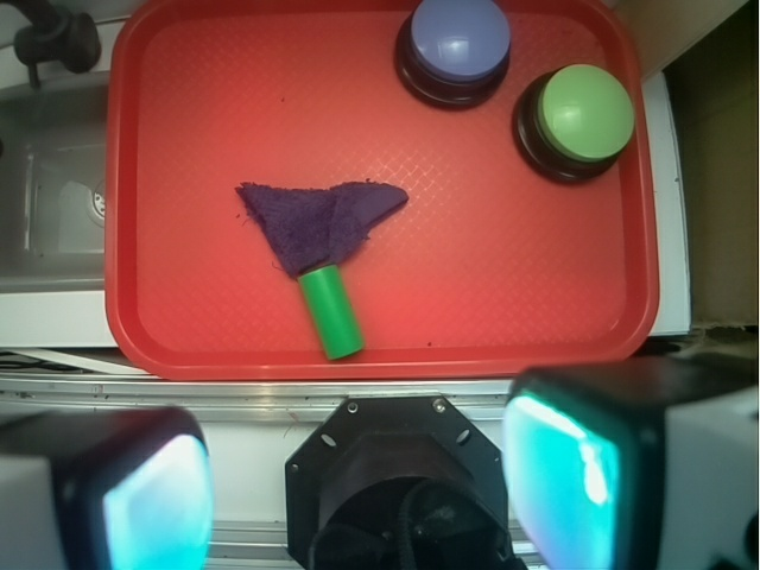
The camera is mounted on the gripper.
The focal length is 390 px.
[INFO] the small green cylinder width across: 1 inch
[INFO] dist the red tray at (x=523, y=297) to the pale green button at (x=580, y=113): 5 inches
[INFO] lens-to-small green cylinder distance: 10 inches
